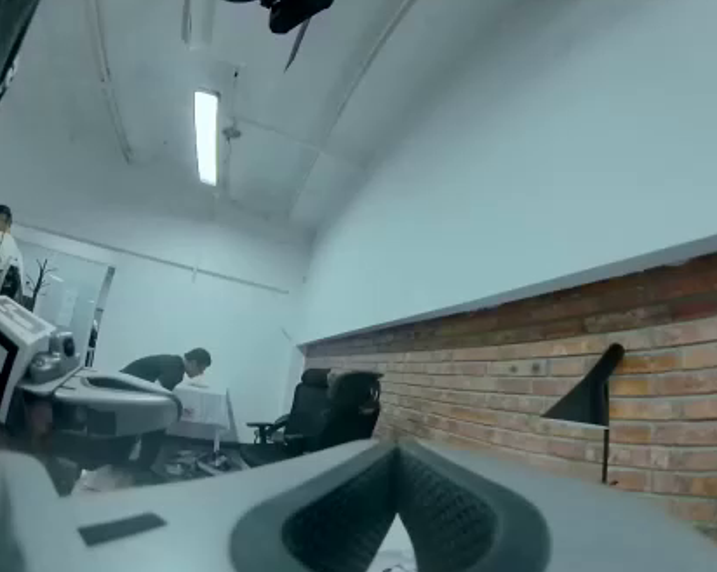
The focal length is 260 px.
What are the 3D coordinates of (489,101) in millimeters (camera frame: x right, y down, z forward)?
(590, -887, 1020)

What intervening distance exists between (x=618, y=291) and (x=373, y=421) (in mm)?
1109

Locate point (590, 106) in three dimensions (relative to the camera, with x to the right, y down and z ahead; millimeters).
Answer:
(691, -580, 549)

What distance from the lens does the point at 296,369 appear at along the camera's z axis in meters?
3.219

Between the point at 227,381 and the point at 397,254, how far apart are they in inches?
106.88

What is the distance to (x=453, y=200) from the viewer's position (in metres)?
1.103

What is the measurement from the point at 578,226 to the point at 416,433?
1.069m

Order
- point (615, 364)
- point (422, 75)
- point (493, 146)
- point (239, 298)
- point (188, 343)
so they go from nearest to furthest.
point (615, 364) < point (493, 146) < point (422, 75) < point (188, 343) < point (239, 298)

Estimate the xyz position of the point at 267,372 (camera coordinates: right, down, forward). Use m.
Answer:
(-1.171, 1.080, 3.163)

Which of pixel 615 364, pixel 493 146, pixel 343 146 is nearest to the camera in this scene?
pixel 615 364

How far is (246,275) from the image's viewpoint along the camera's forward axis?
135.00 inches

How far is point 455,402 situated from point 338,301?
135.9 centimetres

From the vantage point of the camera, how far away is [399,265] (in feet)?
4.558

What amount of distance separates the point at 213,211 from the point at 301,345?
2273 millimetres

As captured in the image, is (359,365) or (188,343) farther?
(188,343)

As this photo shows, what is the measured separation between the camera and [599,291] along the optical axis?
1.855 feet

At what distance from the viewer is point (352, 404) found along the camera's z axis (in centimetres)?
102.0

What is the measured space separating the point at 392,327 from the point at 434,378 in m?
0.499

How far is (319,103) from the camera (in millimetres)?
2072

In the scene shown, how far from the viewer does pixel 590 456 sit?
446 millimetres

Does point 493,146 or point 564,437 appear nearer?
point 564,437

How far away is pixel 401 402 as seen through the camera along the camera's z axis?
1276 millimetres

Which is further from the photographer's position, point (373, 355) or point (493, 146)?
point (373, 355)
